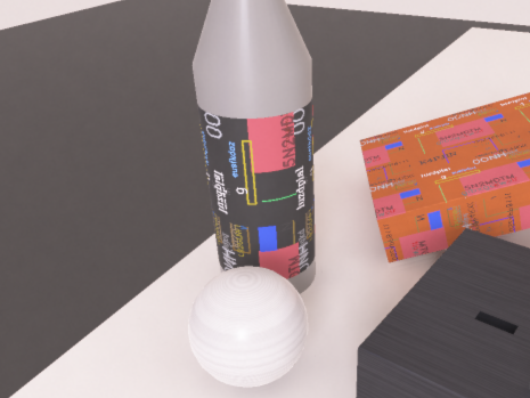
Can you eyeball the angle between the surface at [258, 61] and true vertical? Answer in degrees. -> 24
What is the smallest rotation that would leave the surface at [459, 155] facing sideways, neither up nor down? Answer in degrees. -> 75
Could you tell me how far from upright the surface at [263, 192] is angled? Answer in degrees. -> 0
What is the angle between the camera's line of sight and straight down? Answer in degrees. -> 61
